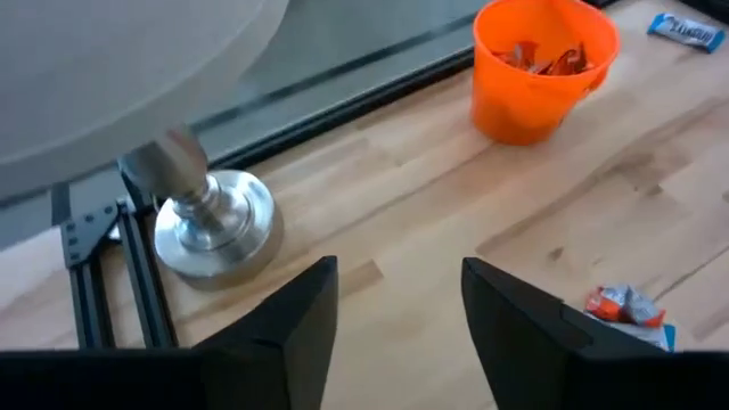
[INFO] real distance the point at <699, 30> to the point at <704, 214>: 31 cm
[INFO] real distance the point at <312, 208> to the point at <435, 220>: 14 cm
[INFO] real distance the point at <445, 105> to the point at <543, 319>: 46 cm
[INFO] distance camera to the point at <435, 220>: 40 cm
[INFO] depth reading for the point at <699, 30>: 51 cm
